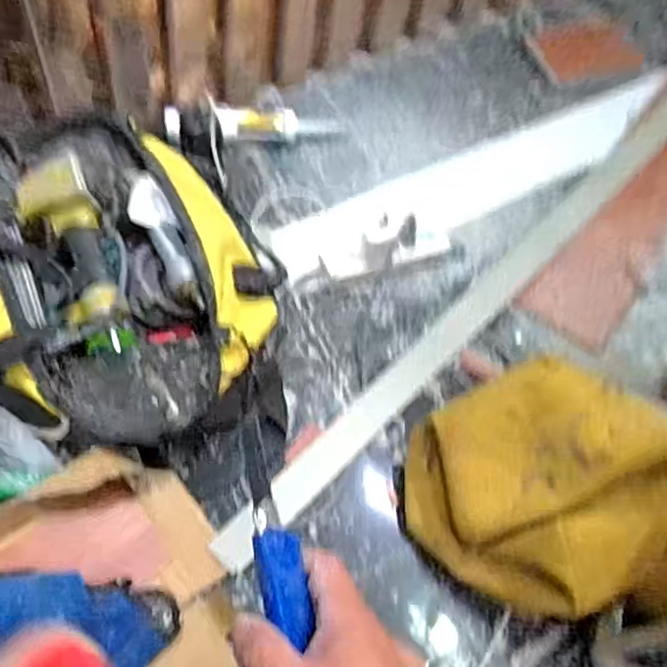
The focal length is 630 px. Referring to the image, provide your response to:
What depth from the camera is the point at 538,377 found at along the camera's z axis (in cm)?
69.9

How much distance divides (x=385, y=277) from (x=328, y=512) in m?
0.376

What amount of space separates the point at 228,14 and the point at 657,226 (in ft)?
2.531

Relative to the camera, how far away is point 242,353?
2.429 feet

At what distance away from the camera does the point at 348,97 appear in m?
1.231

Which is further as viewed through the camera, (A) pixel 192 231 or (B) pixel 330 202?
(B) pixel 330 202

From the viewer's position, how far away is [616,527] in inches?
25.59

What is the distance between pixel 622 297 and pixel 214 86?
0.755 metres

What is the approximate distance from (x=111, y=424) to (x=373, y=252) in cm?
43.8

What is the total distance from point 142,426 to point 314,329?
12.39 inches

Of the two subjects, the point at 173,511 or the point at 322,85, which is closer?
the point at 173,511

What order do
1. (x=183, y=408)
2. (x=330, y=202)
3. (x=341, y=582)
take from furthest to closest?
(x=330, y=202), (x=183, y=408), (x=341, y=582)

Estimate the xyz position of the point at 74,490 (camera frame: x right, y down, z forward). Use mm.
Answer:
(-296, 179, 669)

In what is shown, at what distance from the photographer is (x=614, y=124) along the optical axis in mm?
1258

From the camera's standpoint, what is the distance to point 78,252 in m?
0.730

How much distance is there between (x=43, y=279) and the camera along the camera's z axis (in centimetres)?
75.4

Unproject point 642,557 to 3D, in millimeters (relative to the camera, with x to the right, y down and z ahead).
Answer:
(308, 229, 661)

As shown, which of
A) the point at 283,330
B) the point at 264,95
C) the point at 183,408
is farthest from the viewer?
the point at 264,95

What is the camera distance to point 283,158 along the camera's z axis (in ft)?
3.630

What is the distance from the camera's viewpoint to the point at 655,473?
0.674 meters

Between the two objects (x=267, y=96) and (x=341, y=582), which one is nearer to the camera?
(x=341, y=582)

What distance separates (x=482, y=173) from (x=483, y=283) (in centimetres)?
25.0

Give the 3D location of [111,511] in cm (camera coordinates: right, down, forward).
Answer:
(-26.7, 21.4, 70.9)
